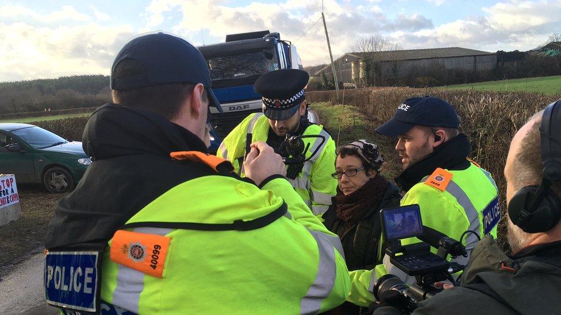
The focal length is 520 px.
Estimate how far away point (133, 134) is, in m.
1.056
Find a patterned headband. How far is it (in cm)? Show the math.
Location: (368, 152)
Endpoints: (353, 141), (383, 163)
Size in pixels = sqrt((383 - 353)**2 + (163 - 141)**2) = 37 px
True size ~ 13.7 cm
Depth = focal length * true size / size in pixels = 520 * 13.7 / 37 = 192.5 cm
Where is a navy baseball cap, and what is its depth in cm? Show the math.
Location: (162, 63)
Endpoints: (115, 58), (207, 70)
Size in pixels = sqrt((207 - 115)**2 + (70 - 58)**2) = 93 px
True size ~ 20.2 cm
Depth = focal length * true size / size in pixels = 520 * 20.2 / 93 = 112.9 cm
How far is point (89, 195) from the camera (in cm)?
105.3
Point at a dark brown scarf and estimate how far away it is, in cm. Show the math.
Location: (360, 200)
Endpoints: (337, 217), (387, 179)
Size in pixels = sqrt((387 - 337)**2 + (217 - 179)**2) = 63 px
True size ~ 21.8 cm
Depth = focal length * true size / size in pixels = 520 * 21.8 / 63 = 179.9 cm
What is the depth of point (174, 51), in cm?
114.6
